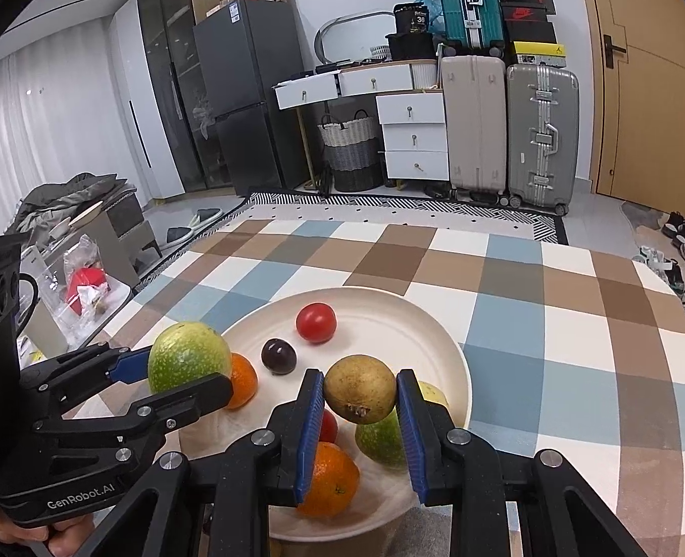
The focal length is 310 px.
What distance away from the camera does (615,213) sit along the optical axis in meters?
1.353

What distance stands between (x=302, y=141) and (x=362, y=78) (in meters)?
0.791

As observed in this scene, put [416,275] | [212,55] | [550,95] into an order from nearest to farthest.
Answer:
[416,275], [550,95], [212,55]

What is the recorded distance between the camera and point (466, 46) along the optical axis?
1187 millimetres

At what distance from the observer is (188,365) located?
0.140 m

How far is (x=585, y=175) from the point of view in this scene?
61.98 inches

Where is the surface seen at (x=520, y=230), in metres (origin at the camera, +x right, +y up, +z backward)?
(0.860, 0.251, -1.326)

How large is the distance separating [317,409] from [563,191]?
5.759 feet

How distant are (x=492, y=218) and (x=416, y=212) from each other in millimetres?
413

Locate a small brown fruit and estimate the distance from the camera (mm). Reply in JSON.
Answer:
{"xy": [359, 389], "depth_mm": 114}

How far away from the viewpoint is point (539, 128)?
46.26 inches

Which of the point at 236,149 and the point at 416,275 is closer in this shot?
the point at 416,275

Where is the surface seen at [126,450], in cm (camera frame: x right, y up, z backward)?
(-8.3, -6.2, -8.2)

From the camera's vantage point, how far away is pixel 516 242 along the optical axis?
0.355 metres

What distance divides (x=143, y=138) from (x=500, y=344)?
3884 millimetres

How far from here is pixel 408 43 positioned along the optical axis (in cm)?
131.9

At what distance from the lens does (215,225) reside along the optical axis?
79.74 inches

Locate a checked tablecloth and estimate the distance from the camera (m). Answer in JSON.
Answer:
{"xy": [571, 358], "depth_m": 0.203}

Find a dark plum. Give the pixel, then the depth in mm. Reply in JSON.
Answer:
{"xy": [279, 356], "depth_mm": 242}

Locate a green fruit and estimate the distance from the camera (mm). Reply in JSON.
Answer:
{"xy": [381, 442], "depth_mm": 147}

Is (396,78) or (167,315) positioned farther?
(396,78)

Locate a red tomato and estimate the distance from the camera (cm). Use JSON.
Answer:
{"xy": [315, 321], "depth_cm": 25.8}
